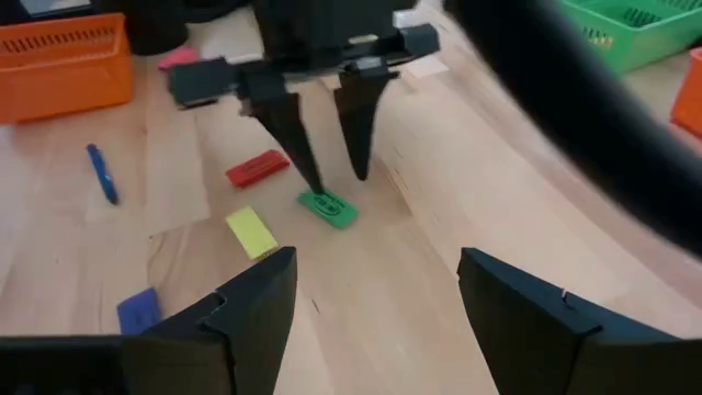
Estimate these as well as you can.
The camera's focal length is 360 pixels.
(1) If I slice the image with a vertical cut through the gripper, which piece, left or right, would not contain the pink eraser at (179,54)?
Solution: right
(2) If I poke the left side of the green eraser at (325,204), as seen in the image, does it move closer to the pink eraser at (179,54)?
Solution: no
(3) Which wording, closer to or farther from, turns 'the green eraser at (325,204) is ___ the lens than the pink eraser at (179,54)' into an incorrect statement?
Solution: farther from
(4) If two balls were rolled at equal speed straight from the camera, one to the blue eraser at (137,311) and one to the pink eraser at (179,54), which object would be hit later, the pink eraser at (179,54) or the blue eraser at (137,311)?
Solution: the pink eraser
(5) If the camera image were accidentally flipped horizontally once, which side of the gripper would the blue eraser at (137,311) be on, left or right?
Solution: right
